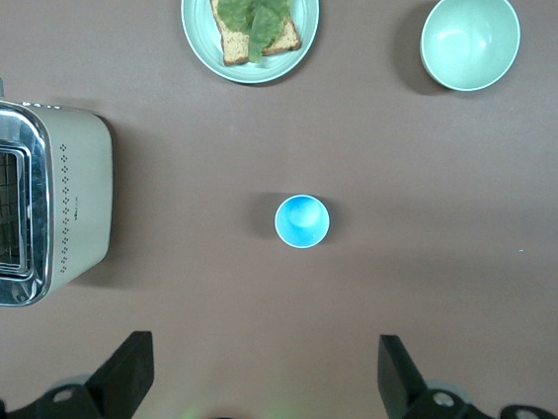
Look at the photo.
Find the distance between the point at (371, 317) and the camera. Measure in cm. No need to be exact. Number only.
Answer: 66
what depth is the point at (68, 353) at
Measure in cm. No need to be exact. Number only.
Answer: 70
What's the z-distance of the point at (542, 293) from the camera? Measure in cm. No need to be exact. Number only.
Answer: 63
